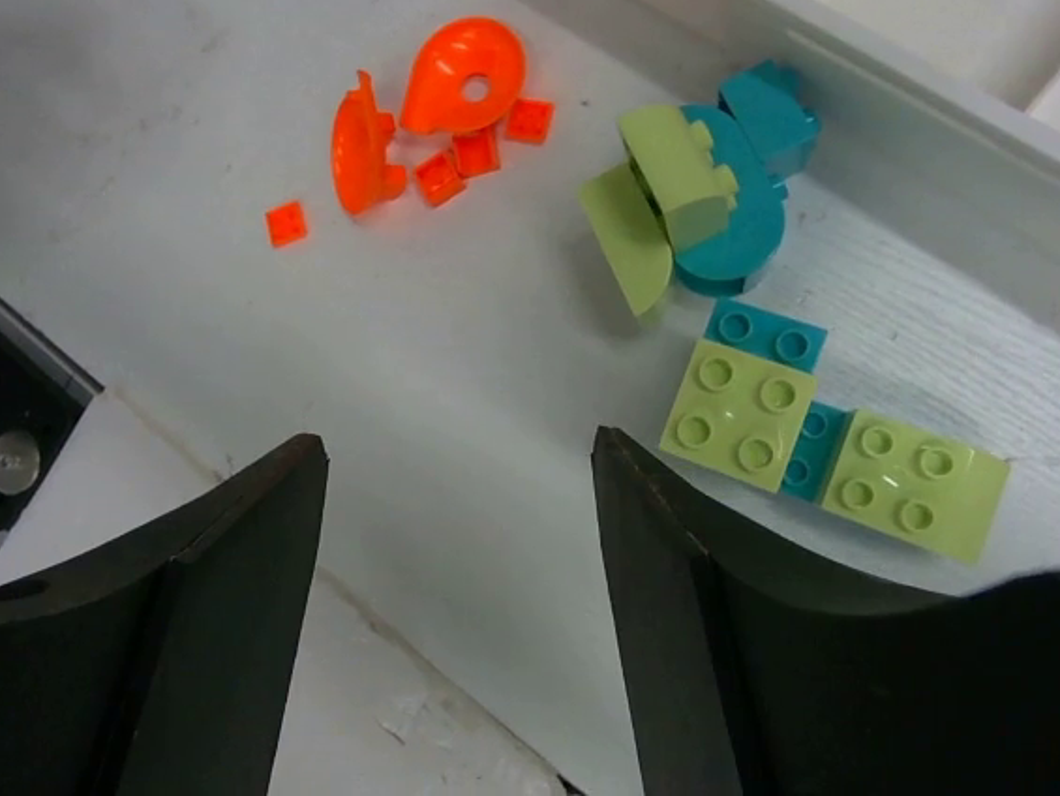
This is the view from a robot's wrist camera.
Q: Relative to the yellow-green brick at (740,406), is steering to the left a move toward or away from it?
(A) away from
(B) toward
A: A
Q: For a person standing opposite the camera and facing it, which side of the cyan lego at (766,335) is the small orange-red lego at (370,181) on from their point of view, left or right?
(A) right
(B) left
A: A
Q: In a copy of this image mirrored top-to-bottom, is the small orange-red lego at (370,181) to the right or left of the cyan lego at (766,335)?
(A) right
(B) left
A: B
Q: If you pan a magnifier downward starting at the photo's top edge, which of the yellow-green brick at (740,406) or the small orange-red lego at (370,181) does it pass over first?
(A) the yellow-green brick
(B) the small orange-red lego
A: B
